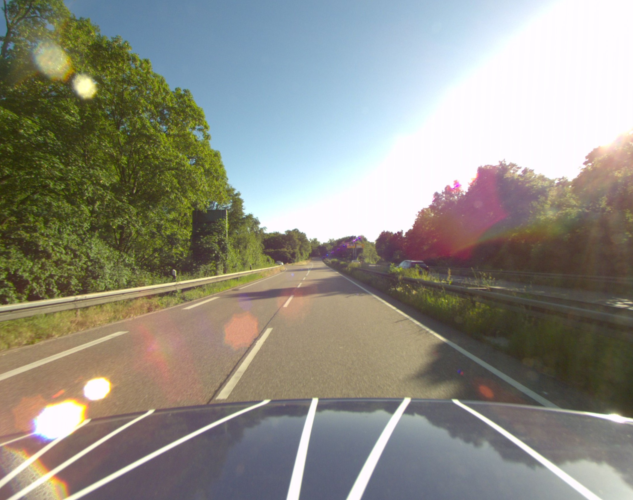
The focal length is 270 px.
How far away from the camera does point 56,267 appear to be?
852 centimetres

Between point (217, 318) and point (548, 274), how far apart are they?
2024 cm

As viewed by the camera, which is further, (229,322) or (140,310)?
(140,310)

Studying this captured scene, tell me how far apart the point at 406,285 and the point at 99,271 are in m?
11.8

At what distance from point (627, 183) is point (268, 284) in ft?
74.8

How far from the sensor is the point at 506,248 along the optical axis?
2745cm

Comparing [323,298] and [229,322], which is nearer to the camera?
[229,322]

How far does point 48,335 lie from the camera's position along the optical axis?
569cm

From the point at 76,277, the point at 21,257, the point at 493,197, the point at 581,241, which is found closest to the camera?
the point at 21,257

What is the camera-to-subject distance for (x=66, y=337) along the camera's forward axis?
5963 millimetres

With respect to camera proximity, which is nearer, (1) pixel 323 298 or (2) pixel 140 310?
(2) pixel 140 310

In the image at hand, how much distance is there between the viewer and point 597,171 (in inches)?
649

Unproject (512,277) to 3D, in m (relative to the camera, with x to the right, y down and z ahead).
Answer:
(15.01, 2.17, 20.84)

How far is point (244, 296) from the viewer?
497 inches

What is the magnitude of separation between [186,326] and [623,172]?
2626 centimetres

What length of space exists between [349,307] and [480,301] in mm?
4009

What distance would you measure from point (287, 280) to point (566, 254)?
63.8 feet

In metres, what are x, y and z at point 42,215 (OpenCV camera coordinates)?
(-9.52, -1.17, 9.53)

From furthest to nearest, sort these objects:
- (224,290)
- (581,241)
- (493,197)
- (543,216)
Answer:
(493,197), (543,216), (581,241), (224,290)

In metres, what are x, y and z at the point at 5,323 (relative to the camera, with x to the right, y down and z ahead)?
(-6.00, 1.42, 5.19)

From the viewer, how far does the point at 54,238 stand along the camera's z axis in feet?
29.3

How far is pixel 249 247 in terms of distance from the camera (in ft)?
112

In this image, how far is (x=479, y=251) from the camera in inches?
1544
